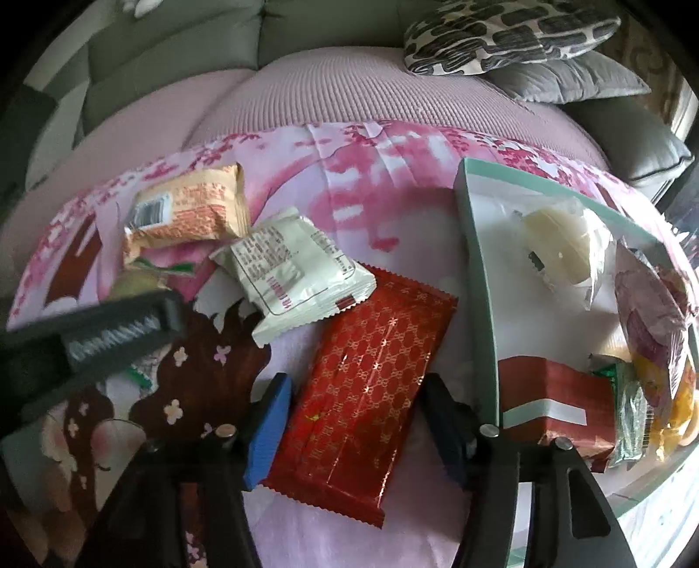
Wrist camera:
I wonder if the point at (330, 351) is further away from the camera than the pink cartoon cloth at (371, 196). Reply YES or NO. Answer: NO
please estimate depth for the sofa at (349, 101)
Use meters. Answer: Roughly 0.25 m from the viewpoint.
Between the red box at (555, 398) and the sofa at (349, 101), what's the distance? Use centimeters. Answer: 34 cm or so.
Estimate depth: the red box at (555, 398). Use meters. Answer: Depth: 0.08 m.
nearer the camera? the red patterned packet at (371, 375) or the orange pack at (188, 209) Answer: the red patterned packet
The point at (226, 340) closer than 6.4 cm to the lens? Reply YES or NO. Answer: NO
